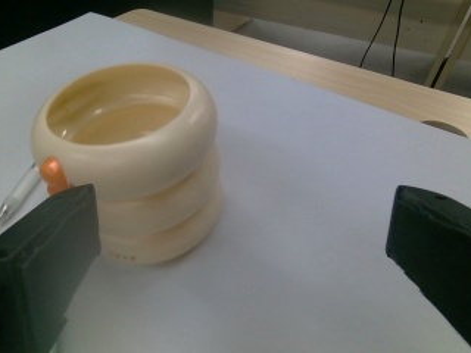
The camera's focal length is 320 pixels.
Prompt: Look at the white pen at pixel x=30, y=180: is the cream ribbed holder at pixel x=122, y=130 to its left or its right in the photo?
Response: Right

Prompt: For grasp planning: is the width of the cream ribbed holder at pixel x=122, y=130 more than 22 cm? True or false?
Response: False

